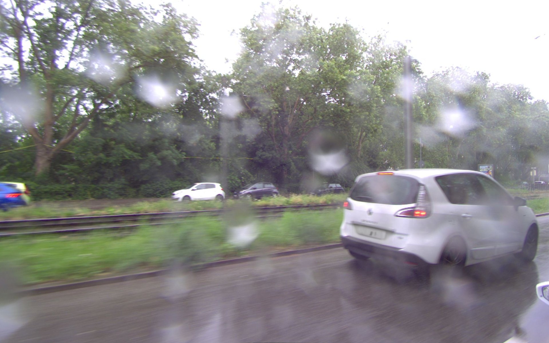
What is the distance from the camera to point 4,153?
1987 cm

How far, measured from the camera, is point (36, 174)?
813 inches

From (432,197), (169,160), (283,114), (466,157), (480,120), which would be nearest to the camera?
(432,197)

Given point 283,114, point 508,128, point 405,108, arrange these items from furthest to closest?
1. point 508,128
2. point 283,114
3. point 405,108

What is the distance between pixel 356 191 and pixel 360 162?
35537 mm

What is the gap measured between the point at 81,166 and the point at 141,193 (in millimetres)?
4791

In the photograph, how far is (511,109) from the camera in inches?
2076

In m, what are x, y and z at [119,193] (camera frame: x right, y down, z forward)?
(-12.64, 1.76, 23.12)

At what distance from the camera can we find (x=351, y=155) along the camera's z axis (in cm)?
3873

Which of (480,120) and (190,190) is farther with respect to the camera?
(480,120)

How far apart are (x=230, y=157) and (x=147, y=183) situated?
8.33 meters

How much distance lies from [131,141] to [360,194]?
22912mm

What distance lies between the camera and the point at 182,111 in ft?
87.7

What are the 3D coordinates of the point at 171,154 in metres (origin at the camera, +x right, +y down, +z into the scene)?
(-8.69, -1.39, 23.93)

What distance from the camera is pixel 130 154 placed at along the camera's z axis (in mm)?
21592

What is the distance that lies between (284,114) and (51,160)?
21542mm

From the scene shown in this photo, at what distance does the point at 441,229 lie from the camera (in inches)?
146

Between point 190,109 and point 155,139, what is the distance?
230 inches

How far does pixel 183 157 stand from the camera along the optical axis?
26860mm

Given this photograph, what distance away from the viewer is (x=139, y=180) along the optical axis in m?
25.0

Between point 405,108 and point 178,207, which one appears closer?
point 405,108

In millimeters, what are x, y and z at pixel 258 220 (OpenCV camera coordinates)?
(-371, 1079, 6461)
